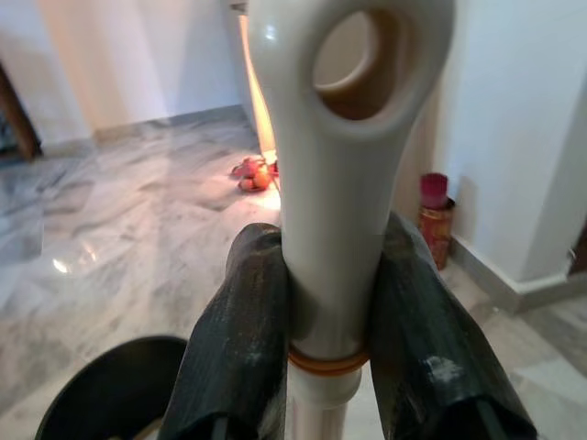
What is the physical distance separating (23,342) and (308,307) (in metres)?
1.33

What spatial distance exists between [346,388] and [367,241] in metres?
0.05

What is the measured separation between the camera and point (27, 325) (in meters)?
1.14

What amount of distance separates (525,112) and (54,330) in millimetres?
1388

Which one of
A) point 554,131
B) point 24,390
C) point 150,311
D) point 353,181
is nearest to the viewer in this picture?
point 353,181

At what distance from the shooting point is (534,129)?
2.710 ft

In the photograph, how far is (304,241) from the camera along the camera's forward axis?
0.228 feet

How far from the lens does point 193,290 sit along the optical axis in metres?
1.20

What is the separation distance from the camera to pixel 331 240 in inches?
2.65

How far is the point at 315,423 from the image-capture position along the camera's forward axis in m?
0.11

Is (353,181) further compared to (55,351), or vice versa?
(55,351)

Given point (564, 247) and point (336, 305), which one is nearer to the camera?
point (336, 305)

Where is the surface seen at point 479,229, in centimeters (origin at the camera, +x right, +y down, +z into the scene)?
(50.8, 3.4, 104.8)

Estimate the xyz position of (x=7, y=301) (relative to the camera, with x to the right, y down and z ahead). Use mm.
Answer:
(-967, 280, 1245)

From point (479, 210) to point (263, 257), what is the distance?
3.551 feet

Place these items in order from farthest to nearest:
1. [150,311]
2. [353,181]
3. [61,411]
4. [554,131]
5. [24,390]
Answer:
[150,311]
[24,390]
[554,131]
[61,411]
[353,181]

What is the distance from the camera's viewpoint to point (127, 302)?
118.7 centimetres

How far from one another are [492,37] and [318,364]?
1010 millimetres

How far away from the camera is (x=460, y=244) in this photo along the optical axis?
1.13 metres

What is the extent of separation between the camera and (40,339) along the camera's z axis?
1084 millimetres

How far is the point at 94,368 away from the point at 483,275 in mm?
980

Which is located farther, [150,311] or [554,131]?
[150,311]

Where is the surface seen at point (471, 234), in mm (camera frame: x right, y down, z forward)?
(505, 49, 1085)
